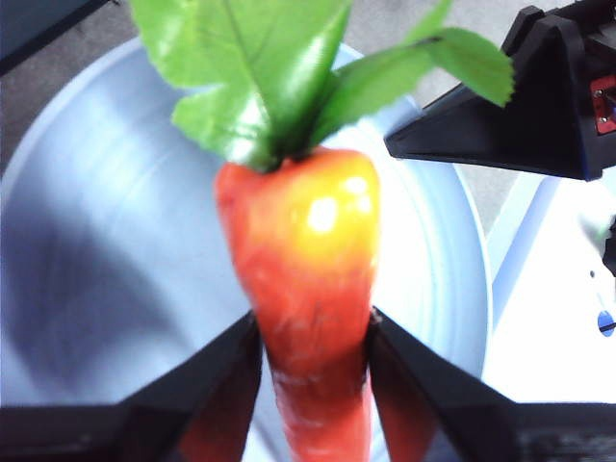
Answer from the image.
- Which sits closer to the camera, pixel (207, 255) or pixel (89, 302), in this frame? Answer in JSON.
- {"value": "pixel (89, 302)"}
- Pixel (513, 198) or pixel (413, 418): which one is nearer the camera? Answer in JSON.
- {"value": "pixel (413, 418)"}
- Looking at this photo, what's the depth of pixel (317, 208) (centimetres)? Answer in JSON.
- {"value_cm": 8.4}
- From the camera's point of view, which is nearer: pixel (193, 312) or pixel (531, 305)? Answer in JSON.
- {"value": "pixel (193, 312)"}
- Estimate, in the real 3D scene, the distance from pixel (413, 418) to pixel (89, 302). I need it in centimetres. Answer in JSON.
- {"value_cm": 13.8}
- Straight-line distance, pixel (513, 198) to pixel (193, 312) (centimetres)? Answer in JSON.
- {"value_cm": 23.8}
